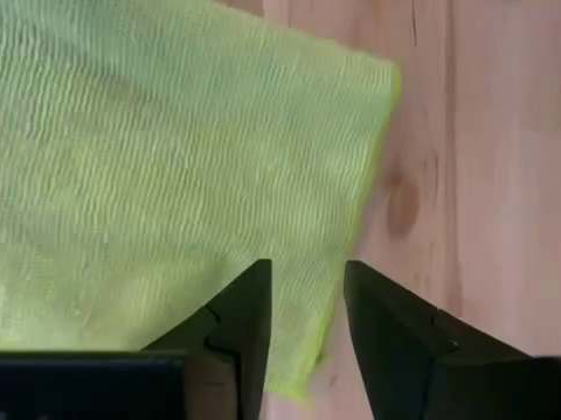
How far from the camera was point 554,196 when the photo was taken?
0.576 ft

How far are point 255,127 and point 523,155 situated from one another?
0.399ft

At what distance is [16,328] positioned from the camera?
12.8 cm

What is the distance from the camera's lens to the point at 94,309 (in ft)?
0.433

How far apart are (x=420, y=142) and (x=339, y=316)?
7.8 cm

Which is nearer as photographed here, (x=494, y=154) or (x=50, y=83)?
(x=50, y=83)

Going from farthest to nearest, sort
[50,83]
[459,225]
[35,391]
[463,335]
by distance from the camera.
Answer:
1. [459,225]
2. [50,83]
3. [463,335]
4. [35,391]

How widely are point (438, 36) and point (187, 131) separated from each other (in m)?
0.108

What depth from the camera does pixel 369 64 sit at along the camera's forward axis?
0.482ft

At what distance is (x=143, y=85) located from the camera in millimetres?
131

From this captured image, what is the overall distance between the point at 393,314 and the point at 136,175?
0.323ft

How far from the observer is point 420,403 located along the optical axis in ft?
0.208

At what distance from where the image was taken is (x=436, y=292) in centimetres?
16.0

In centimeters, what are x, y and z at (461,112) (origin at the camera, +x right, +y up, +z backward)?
(7.6, 4.1, -15.8)

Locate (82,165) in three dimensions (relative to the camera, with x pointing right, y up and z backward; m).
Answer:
(-0.067, 0.015, -0.128)

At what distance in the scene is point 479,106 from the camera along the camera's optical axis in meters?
0.161

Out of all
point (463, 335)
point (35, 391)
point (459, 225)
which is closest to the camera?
point (35, 391)

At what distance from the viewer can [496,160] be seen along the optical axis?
0.165m

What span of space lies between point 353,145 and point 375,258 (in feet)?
0.152

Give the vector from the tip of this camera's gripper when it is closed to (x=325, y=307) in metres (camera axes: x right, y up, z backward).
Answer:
(0.008, -0.019, -0.040)

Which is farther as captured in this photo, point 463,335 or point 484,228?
point 484,228

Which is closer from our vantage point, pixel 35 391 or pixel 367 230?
pixel 35 391

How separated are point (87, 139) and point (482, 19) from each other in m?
0.164

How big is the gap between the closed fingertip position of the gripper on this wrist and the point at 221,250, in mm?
45

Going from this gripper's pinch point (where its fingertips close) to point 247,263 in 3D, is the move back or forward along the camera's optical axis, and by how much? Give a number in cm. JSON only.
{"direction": "forward", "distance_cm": 3.3}

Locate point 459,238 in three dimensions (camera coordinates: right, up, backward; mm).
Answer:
(77, -12, -161)

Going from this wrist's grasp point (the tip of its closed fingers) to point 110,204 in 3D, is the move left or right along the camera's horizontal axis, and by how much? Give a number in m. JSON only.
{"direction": "left", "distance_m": 0.069}
